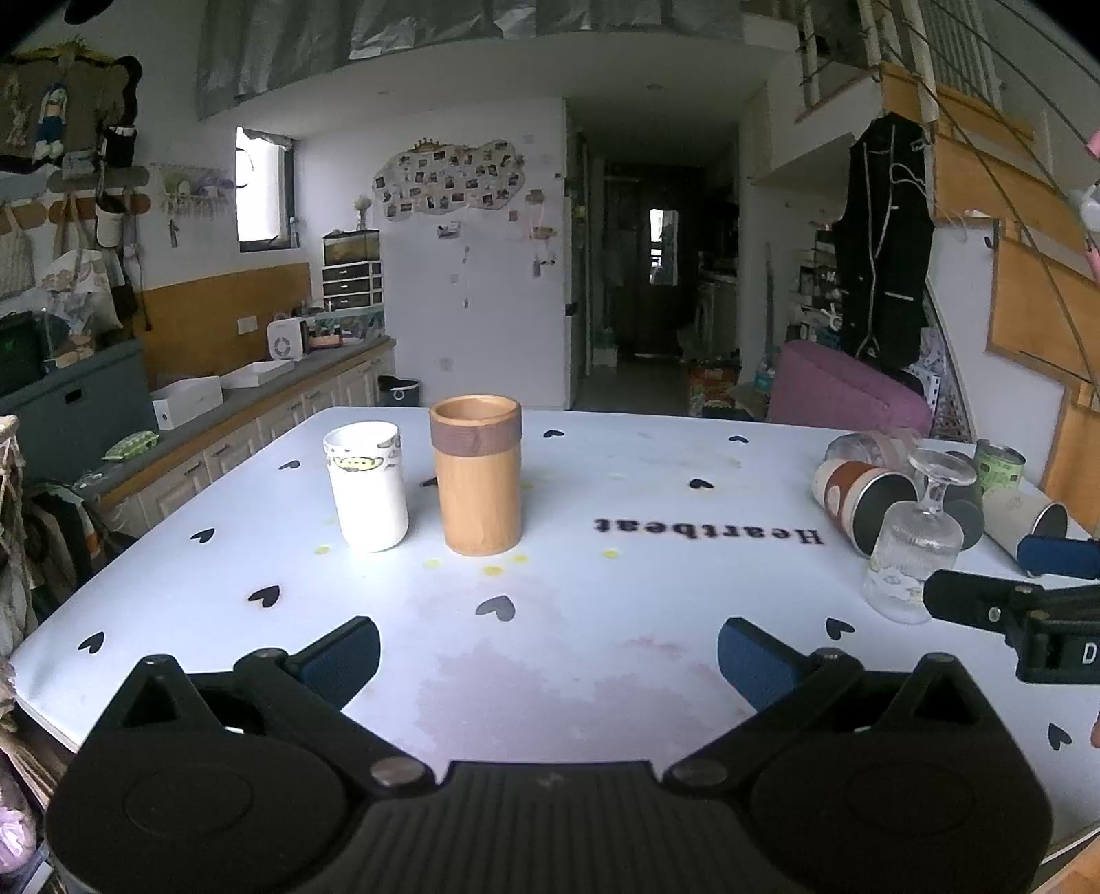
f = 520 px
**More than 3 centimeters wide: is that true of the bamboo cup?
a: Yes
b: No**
a

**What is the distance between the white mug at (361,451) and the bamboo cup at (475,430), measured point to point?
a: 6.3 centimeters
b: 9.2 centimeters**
b

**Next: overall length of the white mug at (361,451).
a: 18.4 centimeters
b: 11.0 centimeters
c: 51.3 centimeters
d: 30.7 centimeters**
b

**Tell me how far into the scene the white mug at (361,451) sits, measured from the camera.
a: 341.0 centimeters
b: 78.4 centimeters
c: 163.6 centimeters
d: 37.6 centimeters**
d

